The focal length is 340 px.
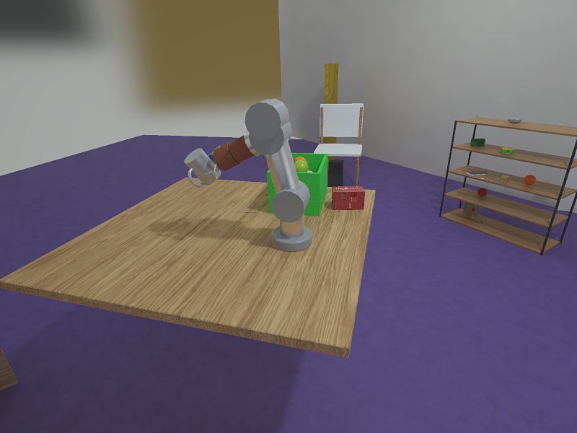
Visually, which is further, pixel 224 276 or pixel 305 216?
pixel 305 216

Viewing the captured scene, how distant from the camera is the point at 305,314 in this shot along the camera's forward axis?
2.591 feet

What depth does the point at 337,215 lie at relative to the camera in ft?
4.26

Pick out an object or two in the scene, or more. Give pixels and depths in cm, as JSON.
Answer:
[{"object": "box", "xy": [348, 198], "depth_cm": 132.3}, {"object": "mug", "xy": [200, 166], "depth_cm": 104.5}]

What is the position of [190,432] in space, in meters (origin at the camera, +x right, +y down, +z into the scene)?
(-0.359, 0.788, 1.230)

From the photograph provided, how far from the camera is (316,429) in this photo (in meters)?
1.23

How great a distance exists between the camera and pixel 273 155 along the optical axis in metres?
0.96

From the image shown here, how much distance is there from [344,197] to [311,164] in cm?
27.6

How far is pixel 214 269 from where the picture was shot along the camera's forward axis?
0.98 meters

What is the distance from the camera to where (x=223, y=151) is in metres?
1.00

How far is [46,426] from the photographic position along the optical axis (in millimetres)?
1268

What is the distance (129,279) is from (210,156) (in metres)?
0.45

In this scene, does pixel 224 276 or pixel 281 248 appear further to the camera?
pixel 281 248

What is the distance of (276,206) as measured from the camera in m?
1.01

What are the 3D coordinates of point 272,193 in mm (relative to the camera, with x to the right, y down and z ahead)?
(-62, -87, 1296)

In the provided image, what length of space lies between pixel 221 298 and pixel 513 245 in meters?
2.35

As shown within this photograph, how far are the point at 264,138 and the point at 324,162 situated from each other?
0.50 metres

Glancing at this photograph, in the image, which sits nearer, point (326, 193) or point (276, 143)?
point (276, 143)
